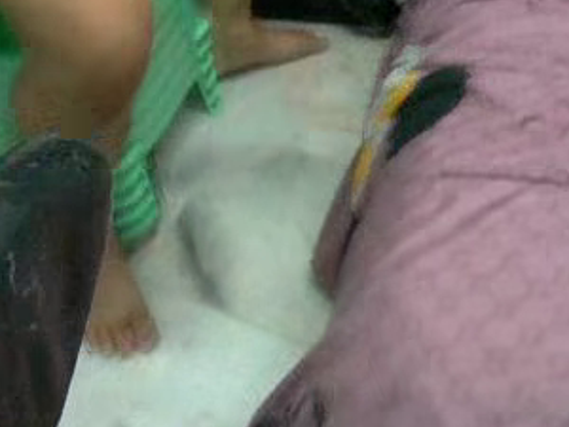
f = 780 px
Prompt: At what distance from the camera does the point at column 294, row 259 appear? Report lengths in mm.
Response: 1055

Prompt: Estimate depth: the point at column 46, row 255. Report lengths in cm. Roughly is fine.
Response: 8

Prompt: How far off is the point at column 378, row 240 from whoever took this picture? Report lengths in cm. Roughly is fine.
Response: 51

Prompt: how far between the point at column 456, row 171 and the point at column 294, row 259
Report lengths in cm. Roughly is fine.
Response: 56

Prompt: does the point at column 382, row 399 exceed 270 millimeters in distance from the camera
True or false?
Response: true

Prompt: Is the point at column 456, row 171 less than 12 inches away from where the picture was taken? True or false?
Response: false

